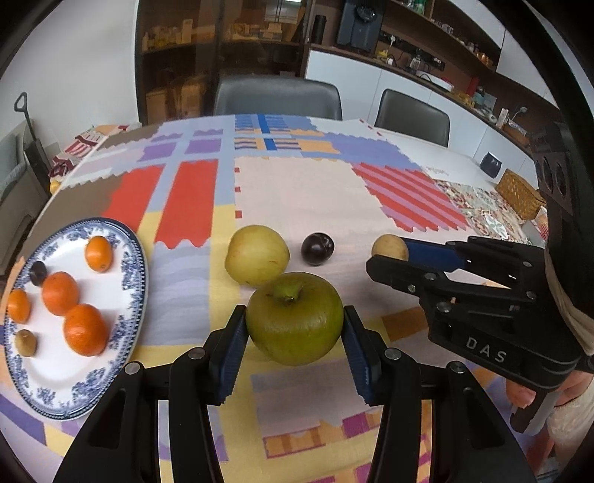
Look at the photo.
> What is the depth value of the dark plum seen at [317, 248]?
19.1 centimetres
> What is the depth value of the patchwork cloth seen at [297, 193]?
27.9 centimetres
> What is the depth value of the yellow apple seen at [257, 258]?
15.5 centimetres
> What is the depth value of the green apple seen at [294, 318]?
9.3 centimetres
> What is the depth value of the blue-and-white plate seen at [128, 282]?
15.3 centimetres
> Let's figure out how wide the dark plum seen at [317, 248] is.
3.1 centimetres
